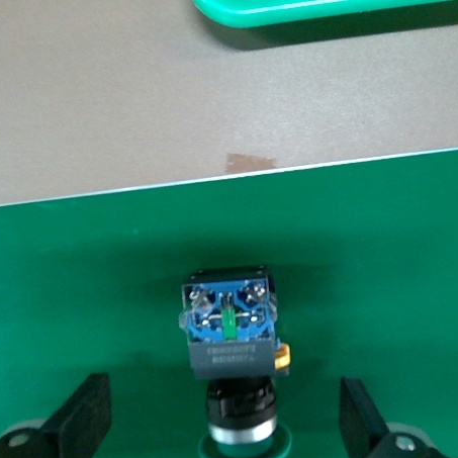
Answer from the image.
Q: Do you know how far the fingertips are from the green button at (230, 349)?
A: The green button at (230, 349) is 1.1in away.
